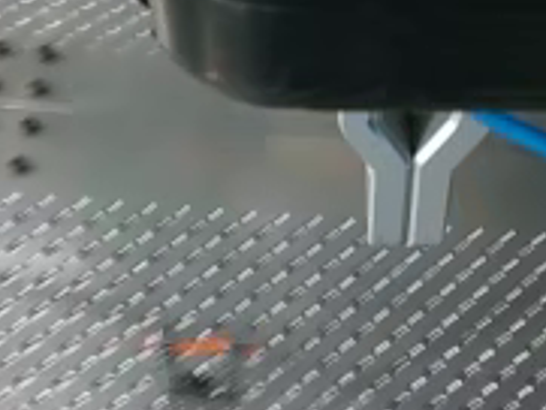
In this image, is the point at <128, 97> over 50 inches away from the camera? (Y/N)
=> N.
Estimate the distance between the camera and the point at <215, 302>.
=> Its depth is about 20.8 inches.
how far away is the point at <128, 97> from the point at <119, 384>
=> Roughly 7.6 inches in a straight line.
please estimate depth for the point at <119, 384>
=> The camera is 19.7 inches from the point at <119, 384>.
